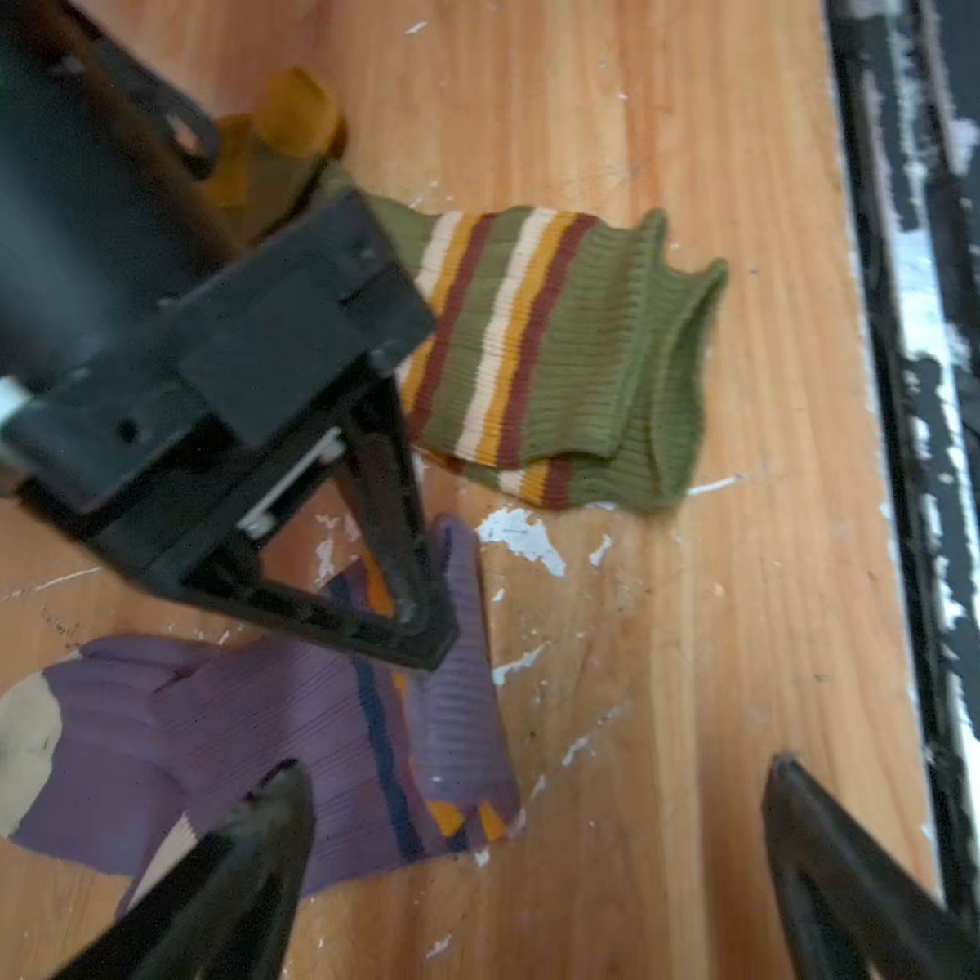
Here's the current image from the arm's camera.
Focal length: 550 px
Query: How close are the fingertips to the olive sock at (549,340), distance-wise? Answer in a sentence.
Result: The olive sock at (549,340) sits 14.0 centimetres from the gripper's fingertips.
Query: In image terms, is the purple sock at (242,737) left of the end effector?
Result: Yes.
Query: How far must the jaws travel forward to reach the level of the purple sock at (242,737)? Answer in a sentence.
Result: Only counting the approach direction, the purple sock at (242,737) is forward of the fingertip plane by 9.9 centimetres.
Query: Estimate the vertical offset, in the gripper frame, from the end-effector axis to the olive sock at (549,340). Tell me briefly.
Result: It's 3.9 centimetres up in the gripper's frame.
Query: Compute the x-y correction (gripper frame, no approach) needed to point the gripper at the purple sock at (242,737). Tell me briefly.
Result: It's 11.8 centimetres to the left and 10.7 centimetres down.
